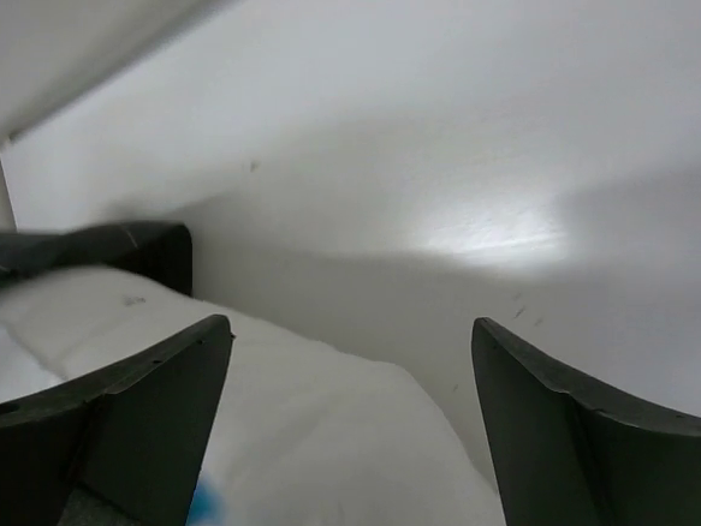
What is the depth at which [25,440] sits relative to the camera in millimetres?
63

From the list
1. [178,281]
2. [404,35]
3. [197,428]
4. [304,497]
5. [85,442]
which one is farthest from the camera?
[178,281]

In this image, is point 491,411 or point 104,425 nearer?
point 104,425

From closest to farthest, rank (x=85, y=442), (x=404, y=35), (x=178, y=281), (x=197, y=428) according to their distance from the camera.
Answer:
(x=85, y=442)
(x=197, y=428)
(x=404, y=35)
(x=178, y=281)

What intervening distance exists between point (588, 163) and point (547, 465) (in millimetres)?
246

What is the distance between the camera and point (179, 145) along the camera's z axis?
508 mm

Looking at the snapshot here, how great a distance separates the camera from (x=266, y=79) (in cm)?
42.4

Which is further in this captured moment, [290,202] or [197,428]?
[290,202]

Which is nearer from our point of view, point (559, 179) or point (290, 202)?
point (559, 179)

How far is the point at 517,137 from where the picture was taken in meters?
0.30

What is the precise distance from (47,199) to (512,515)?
0.78 metres

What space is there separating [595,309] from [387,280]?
0.507 feet

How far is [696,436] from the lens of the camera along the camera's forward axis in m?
0.05

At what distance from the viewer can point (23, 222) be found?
30.26 inches

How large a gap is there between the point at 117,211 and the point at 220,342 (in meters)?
0.53

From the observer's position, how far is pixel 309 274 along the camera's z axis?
0.43 meters

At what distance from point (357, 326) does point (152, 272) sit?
21.9 cm

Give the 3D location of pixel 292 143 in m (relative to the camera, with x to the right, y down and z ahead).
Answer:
(-0.050, -0.105, 0.417)

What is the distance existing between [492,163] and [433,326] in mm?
129

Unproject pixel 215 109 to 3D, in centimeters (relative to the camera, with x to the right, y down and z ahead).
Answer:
(-13.2, -15.1, 46.8)

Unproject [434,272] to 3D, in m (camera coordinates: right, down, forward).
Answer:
(0.064, 0.007, 0.355)

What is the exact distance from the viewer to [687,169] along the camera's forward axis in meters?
0.25

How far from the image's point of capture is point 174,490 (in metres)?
0.11
